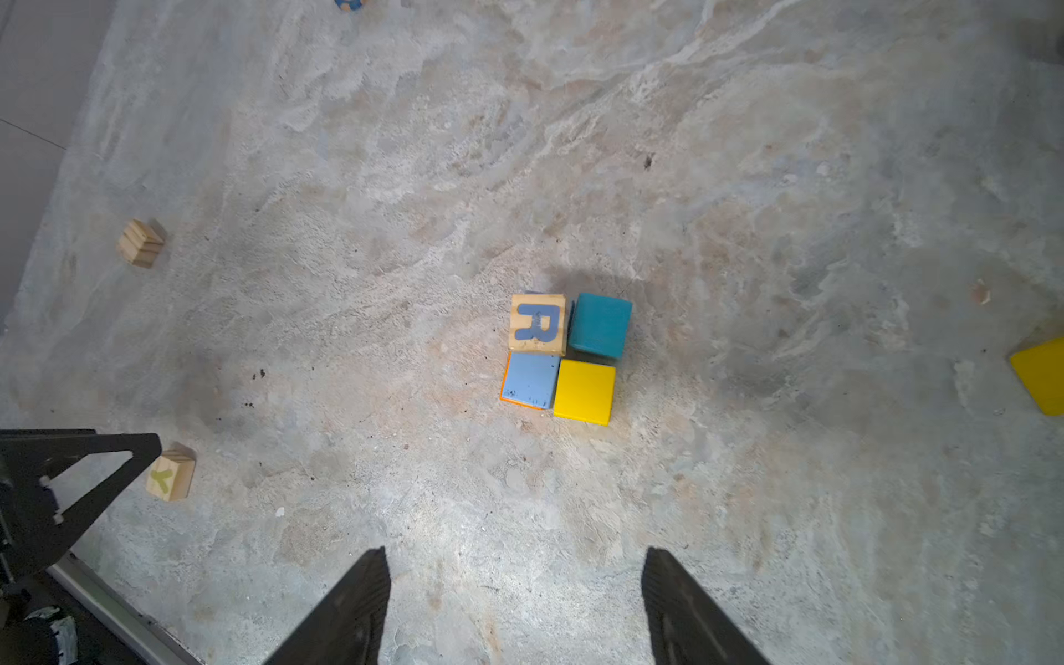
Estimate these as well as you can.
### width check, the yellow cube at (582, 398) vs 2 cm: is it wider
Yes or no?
yes

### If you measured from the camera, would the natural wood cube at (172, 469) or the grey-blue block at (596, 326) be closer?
grey-blue block

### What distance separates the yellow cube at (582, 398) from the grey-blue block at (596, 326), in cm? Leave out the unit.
3.8

